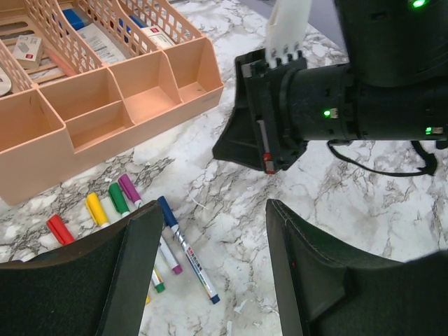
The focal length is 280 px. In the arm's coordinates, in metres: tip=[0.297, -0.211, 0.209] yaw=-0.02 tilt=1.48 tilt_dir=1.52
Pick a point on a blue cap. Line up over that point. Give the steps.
Blue cap: at (170, 220)
Spot straight below the gripper: (178, 284)
Offset right in the image ≈ -0.016 m
Offset up in the image ≈ 0.072 m
Image right, in the arm's axes = (cos(yaw), sin(yaw)) = (cos(-0.02), sin(-0.02)) = (1.000, -0.020)
Image up, in the arm's axes = (-sin(yaw), cos(yaw)) = (0.020, 1.000)
Move = offset right × image right + offset up × image up = -0.016 × (1.000, -0.020) + 0.072 × (0.020, 1.000) = (-0.015, 0.072) m
Goal = tip + move = (0.297, -0.211) + (-0.015, 0.072) = (0.282, -0.139) m
Distance to move = √((-0.015)² + 0.072²) = 0.074 m
Lined up to begin with (within 0.02 m)? 0.074 ≥ 0.02, so no
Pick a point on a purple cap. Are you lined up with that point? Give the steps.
Purple cap: at (124, 182)
Spot straight below the gripper: (178, 284)
Offset right in the image ≈ -0.077 m
Offset up in the image ≈ 0.114 m
Image right, in the arm's axes = (cos(yaw), sin(yaw)) = (cos(-0.02), sin(-0.02)) = (1.000, -0.020)
Image up, in the arm's axes = (-sin(yaw), cos(yaw)) = (0.020, 1.000)
Move = offset right × image right + offset up × image up = -0.077 × (1.000, -0.020) + 0.114 × (0.020, 1.000) = (-0.075, 0.116) m
Goal = tip + move = (0.297, -0.211) + (-0.075, 0.116) = (0.222, -0.095) m
Distance to move = √((-0.075)² + 0.116²) = 0.138 m
Lined up (within 0.02 m)? 0.138 ≥ 0.02, so no
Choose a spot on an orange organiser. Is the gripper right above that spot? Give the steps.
Orange organiser: at (78, 110)
Spot straight below the gripper: (178, 284)
Offset right in the image ≈ -0.148 m
Offset up in the image ≈ 0.193 m
Image right, in the arm's axes = (cos(yaw), sin(yaw)) = (cos(-0.02), sin(-0.02)) = (1.000, -0.020)
Image up, in the arm's axes = (-sin(yaw), cos(yaw)) = (0.020, 1.000)
Move = offset right × image right + offset up × image up = -0.148 × (1.000, -0.020) + 0.193 × (0.020, 1.000) = (-0.144, 0.196) m
Goal = tip + move = (0.297, -0.211) + (-0.144, 0.196) = (0.153, -0.015) m
Distance to move = √((-0.144)² + 0.196²) = 0.243 m
Lined up (within 0.02 m)? 0.243 ≥ 0.02, so no
